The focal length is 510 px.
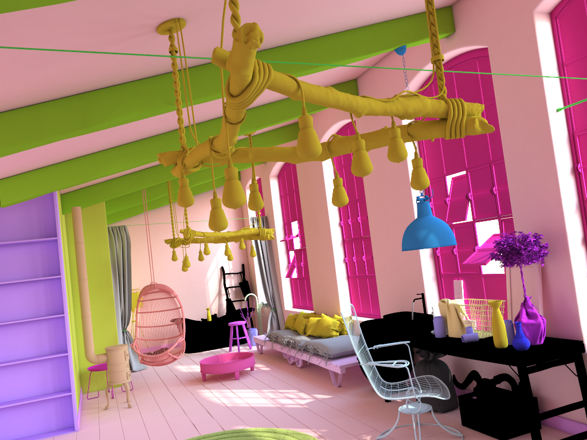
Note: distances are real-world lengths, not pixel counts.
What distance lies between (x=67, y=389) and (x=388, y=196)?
4.70 meters

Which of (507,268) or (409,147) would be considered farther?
(409,147)

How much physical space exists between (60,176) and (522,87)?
474 centimetres

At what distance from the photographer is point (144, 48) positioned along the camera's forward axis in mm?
3439

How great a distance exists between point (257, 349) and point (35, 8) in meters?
8.18

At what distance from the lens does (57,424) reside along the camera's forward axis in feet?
20.4

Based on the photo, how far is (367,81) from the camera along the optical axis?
682cm

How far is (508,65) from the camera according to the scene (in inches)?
181

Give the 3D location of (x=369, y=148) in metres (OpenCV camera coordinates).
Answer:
(0.44, -0.45, 2.93)

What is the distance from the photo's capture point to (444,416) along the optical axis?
510 cm

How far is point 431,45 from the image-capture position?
8.88ft

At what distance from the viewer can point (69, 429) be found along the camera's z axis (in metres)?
6.16

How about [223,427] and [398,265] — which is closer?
[223,427]

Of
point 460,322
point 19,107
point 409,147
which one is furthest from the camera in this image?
point 409,147

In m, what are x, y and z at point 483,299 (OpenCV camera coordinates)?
(2.05, 0.79, 5.47)

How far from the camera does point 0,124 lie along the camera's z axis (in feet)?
11.7

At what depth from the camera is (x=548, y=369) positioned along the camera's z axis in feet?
14.7

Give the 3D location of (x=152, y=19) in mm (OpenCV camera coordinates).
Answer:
(-851, -1242, 3062)

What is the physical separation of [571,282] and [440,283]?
1.98 m

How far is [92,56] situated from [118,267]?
7.11 metres

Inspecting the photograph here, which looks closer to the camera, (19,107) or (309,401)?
(19,107)

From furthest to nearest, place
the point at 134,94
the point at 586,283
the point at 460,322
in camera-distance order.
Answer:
the point at 460,322
the point at 586,283
the point at 134,94

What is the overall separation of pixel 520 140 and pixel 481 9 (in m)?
1.35
